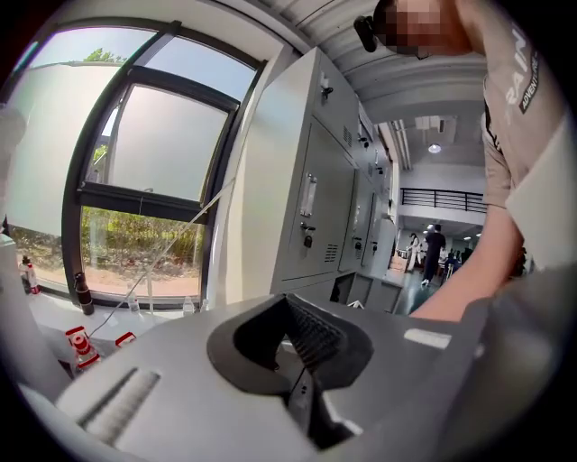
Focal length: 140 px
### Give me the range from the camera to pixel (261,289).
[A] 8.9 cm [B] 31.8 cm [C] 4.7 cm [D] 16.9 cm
[B] 31.8 cm

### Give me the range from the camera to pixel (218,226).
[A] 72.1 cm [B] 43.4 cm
[A] 72.1 cm

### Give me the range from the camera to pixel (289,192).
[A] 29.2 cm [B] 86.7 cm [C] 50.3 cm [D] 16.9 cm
[A] 29.2 cm

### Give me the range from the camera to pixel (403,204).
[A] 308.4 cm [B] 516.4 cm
[B] 516.4 cm

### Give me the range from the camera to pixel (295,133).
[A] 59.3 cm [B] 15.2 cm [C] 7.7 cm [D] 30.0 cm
[D] 30.0 cm

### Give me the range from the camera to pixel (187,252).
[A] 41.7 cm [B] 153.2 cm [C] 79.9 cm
[C] 79.9 cm

